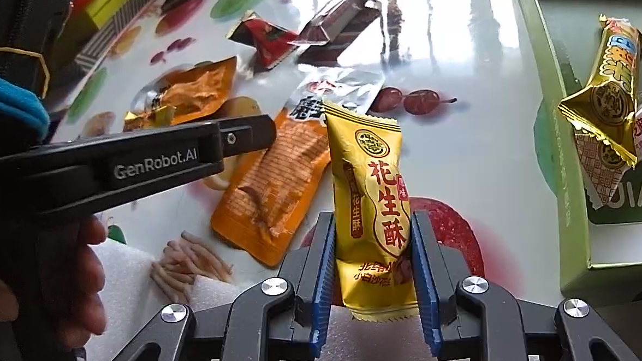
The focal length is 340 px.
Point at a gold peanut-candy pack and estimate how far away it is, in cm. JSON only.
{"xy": [602, 108], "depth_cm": 10.3}
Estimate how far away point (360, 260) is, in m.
0.101
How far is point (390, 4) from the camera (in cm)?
25.2
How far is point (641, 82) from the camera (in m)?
0.145
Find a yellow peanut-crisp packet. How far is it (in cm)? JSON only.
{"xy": [372, 202], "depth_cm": 10.5}
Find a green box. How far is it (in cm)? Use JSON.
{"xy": [630, 239], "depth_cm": 10.5}
